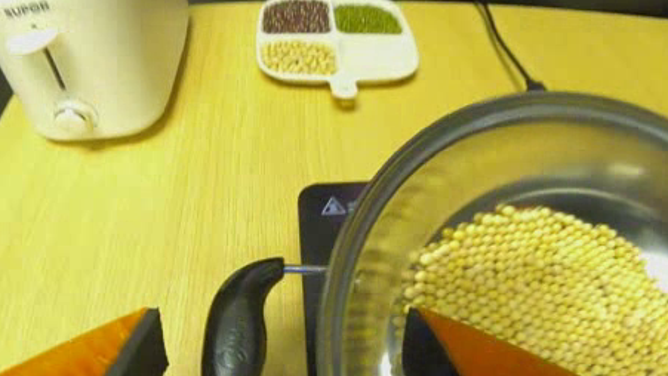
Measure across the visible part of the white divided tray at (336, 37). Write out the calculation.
True size: about 15.3 cm
Opposite edges: (256, 47), (418, 47)
Size in the image = 418 - 256 = 162 px
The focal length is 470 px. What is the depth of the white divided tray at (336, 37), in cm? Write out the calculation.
Distance = focal length * true size / size in the image = 470 * 15.3 / 162 = 44.4 cm
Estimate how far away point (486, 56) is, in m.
0.45
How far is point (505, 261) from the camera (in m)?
0.21
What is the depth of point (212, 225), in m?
0.31
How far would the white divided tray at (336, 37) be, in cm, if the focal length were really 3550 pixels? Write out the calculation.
Distance = focal length * true size / size in the image = 3550 * 15.3 / 162 = 335.3 cm
